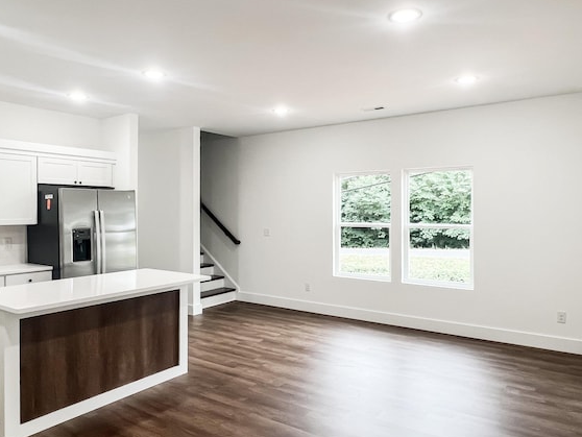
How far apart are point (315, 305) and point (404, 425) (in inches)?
129

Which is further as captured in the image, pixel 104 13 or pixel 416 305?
pixel 416 305

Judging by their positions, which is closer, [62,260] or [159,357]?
[159,357]

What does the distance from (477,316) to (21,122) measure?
5625mm

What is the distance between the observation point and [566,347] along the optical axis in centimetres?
442

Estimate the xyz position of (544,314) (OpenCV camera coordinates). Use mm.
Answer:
(2685, 1013, 4537)

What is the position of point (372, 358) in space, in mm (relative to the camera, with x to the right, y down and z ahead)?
(814, 1388, 4270)

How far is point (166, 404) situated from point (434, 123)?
13.7 ft

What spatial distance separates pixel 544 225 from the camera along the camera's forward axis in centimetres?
451

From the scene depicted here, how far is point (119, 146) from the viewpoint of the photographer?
535 centimetres

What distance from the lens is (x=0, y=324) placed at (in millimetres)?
2676

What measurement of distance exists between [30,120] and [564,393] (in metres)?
5.92

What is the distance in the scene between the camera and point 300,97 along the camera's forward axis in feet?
14.6

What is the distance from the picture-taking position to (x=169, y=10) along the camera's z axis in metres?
2.47

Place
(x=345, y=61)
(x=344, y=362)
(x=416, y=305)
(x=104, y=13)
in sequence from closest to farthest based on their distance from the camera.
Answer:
(x=104, y=13) < (x=345, y=61) < (x=344, y=362) < (x=416, y=305)

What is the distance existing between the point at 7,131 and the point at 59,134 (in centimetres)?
58

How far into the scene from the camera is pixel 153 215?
6.58 metres

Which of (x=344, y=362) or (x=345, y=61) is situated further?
(x=344, y=362)

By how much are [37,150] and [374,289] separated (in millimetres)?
4330

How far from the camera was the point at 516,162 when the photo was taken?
15.2ft

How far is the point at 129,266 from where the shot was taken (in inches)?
197

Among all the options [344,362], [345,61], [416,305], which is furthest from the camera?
[416,305]

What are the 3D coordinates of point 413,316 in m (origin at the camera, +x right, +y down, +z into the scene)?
(1.53, 1.22, 5.36)
